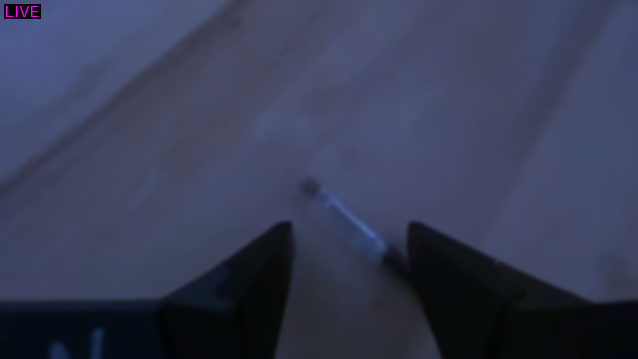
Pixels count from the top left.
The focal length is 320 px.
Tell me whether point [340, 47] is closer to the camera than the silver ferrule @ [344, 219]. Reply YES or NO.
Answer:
NO
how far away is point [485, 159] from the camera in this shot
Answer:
about 13.4cm
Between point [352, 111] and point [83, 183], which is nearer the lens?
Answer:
point [83, 183]
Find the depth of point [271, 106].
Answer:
about 12.6cm
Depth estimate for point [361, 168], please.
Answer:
about 12.5cm
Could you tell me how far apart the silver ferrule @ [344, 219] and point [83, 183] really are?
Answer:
about 9.0cm
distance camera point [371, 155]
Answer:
about 12.7cm
